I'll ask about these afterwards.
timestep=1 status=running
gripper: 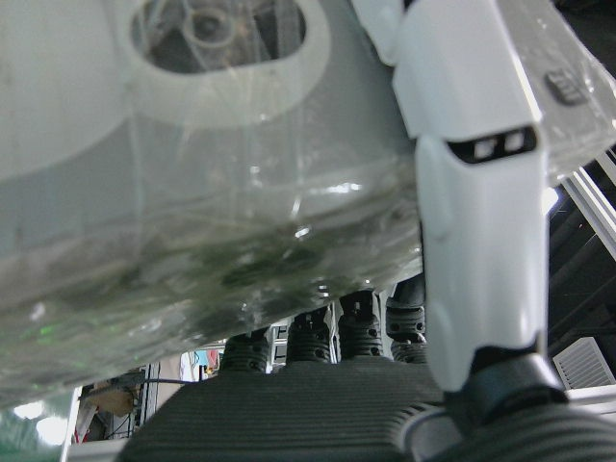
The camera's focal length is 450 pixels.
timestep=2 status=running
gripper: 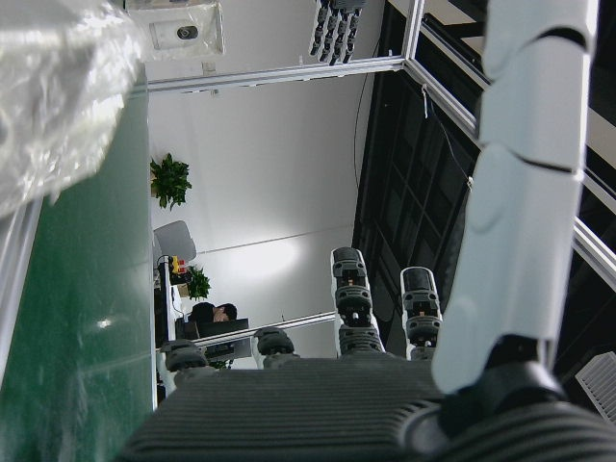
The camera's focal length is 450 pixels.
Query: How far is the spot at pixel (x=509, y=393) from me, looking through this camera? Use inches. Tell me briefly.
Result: Close to 3.3 in.
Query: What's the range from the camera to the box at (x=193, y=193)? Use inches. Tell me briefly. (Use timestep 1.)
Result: Roughly 3.6 in.
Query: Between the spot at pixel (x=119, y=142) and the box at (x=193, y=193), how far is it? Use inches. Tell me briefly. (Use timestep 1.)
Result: Looks like 0.8 in.
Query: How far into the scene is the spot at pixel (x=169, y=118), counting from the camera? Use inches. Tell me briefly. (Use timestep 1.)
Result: About 3.8 in from the camera.
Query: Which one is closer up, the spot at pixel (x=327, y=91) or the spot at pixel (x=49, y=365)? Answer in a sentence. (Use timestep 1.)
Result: The spot at pixel (x=327, y=91) is closer.
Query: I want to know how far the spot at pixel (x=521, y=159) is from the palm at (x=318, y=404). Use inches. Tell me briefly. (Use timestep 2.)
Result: ~2.6 in
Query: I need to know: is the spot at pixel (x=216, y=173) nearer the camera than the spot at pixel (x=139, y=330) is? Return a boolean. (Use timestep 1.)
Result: True
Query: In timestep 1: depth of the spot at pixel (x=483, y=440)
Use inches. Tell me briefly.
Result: About 3.0 in.
